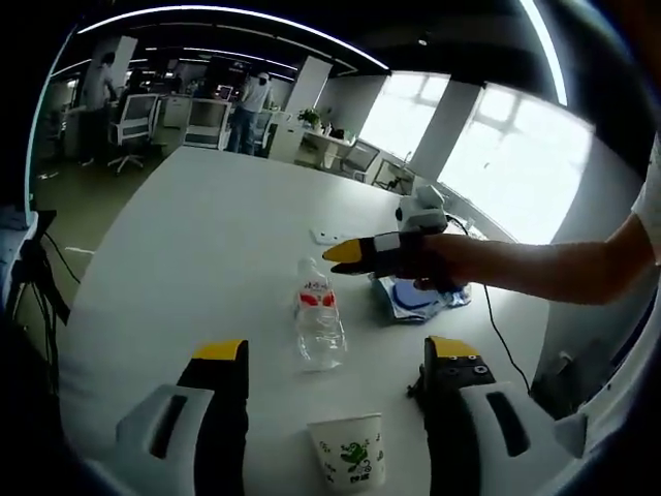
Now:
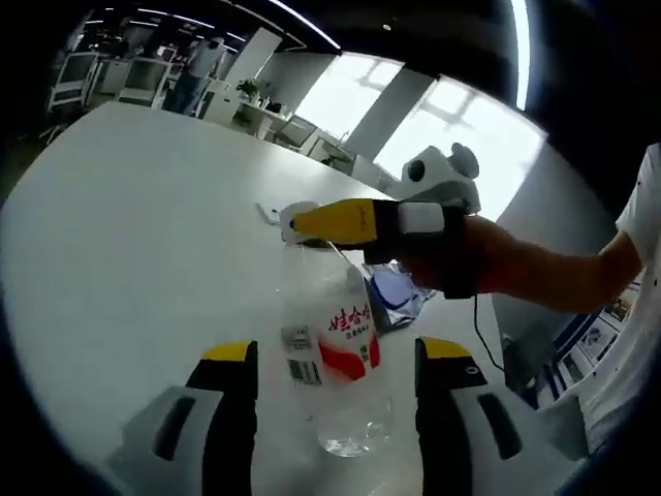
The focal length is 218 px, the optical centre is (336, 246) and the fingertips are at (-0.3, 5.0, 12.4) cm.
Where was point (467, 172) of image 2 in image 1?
[433, 205]
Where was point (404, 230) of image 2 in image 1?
[377, 251]
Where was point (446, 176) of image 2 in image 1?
[410, 214]
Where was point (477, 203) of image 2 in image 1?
[440, 225]
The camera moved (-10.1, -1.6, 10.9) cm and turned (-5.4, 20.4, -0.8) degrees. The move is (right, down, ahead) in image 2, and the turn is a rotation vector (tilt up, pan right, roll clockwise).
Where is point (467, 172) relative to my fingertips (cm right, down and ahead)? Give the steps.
In image 1: (433, 205)
Lens distortion: too large to triangulate
Estimated depth ≈ 17.8 cm
Right of the camera ≈ 12.9 cm
Down from the camera ≈ -7.4 cm
From the fingertips = (right, down, depth) − fingertips = (12.9, -7.4, 17.8) − (-0.3, 5.0, 12.4) = (13.2, -12.4, 5.4) cm
If I closed now, would that point be between the fingertips? no
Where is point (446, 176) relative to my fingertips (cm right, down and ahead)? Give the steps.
In image 1: (410, 214)
Lens distortion: too large to triangulate
Estimated depth ≈ 17.1 cm
Right of the camera ≈ 9.9 cm
Down from the camera ≈ -6.3 cm
From the fingertips = (right, down, depth) − fingertips = (9.9, -6.3, 17.1) − (-0.3, 5.0, 12.4) = (10.2, -11.3, 4.7) cm
If I closed now, would that point be between the fingertips? no
